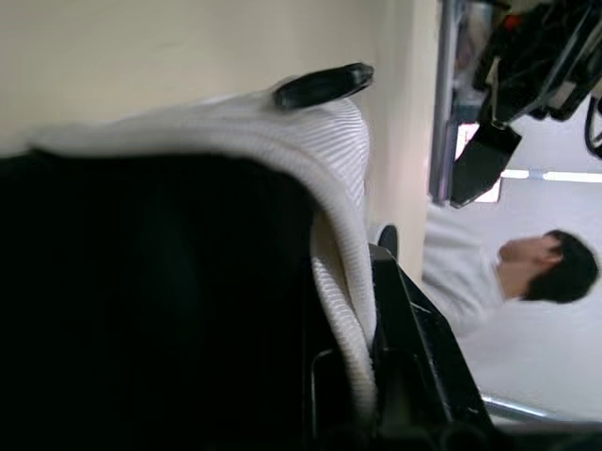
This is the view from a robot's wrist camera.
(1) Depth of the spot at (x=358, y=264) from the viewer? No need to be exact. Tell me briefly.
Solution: About 6 centimetres from the camera.
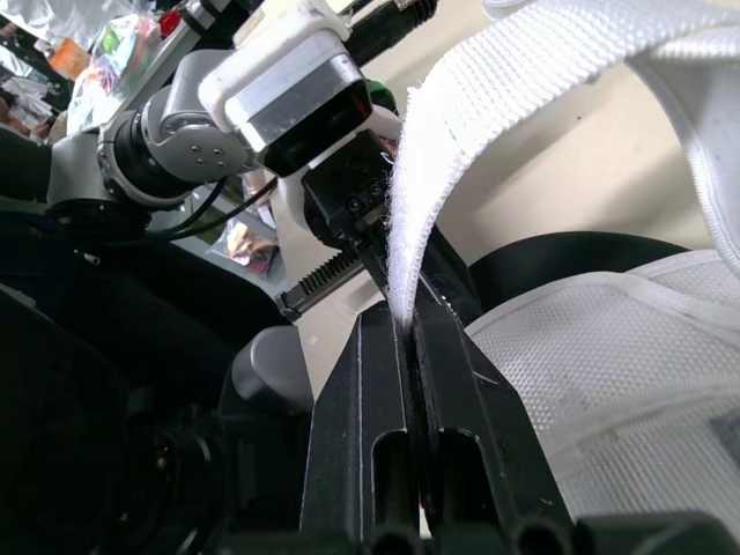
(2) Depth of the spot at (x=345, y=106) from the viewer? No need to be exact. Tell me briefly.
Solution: About 14 centimetres from the camera.
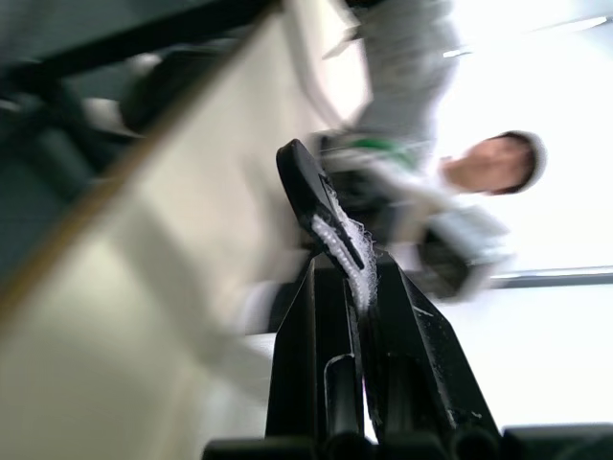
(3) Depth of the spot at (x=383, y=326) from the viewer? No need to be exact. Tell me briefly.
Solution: About 7 centimetres from the camera.
